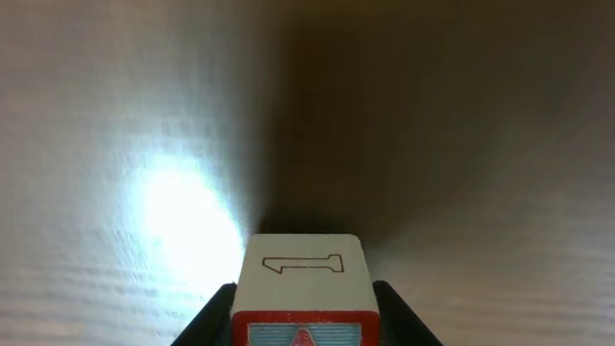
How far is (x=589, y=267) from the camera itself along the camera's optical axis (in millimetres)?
115

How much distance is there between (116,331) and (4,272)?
0.125ft

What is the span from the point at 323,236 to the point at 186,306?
51mm

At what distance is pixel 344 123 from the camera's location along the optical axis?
0.327 ft

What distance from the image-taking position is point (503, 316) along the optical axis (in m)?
0.121

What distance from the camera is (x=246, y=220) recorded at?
10.8 cm

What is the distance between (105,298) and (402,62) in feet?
0.366

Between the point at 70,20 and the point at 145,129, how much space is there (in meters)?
0.031

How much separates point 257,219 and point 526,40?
0.273ft

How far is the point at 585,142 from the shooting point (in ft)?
0.335

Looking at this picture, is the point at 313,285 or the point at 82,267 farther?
the point at 82,267

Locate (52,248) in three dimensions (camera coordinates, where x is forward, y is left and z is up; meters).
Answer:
(0.110, 0.076, -0.022)

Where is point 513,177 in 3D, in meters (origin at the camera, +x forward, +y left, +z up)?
(0.105, -0.057, -0.001)

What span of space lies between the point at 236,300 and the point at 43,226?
0.069 meters

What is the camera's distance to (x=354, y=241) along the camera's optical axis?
101 mm

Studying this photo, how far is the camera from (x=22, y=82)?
9.4 cm

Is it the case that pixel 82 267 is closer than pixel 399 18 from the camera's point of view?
No

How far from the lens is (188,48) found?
0.092 m

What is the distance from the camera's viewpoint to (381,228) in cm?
11.0

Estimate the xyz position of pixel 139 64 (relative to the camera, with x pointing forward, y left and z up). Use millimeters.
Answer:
(93, 42, 27)

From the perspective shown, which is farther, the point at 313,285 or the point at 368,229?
the point at 368,229
